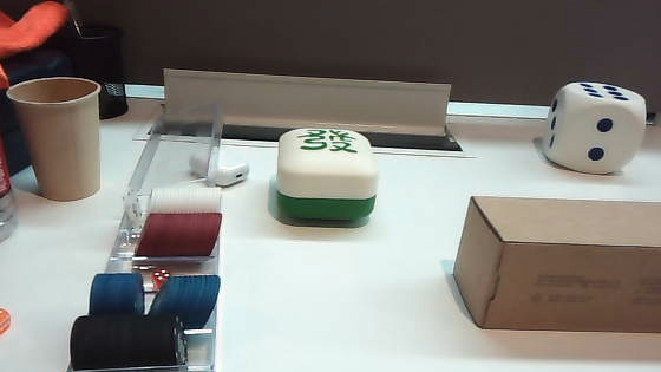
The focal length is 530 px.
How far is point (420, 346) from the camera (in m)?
0.338
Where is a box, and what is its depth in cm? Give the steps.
Pixel: (570, 265)
Edges: (556, 330), (559, 200)
Apparent size = √((559 − 556)² + (330 − 200)²) = 130 px
Physical size ≈ 8.9 cm
Depth = focal length × physical size / apparent size = 530 × 8.9 / 130 = 36.3 cm
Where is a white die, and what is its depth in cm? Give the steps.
Pixel: (596, 119)
Edges: (586, 171), (603, 84)
Apparent size = √((603 − 586)² + (171 − 84)²) = 89 px
Physical size ≈ 9.9 cm
Depth = focal length × physical size / apparent size = 530 × 9.9 / 89 = 59.0 cm
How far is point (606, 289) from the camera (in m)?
0.342
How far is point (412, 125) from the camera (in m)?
0.699
